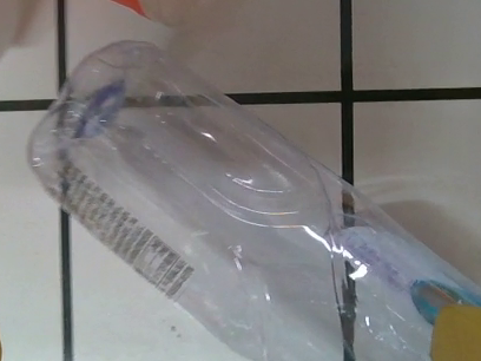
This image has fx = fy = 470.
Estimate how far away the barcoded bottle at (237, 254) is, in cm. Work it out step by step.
True span ~ 6.8 cm
Edges: (190, 313), (313, 160)
Apparent span = sqrt((313 - 190)**2 + (313 - 160)**2) = 196 px
Depth = focal length * true span / apparent span = 470 * 6.8 / 196 = 16.3 cm
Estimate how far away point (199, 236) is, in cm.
16.0
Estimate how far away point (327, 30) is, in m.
0.16
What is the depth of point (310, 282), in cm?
15.8
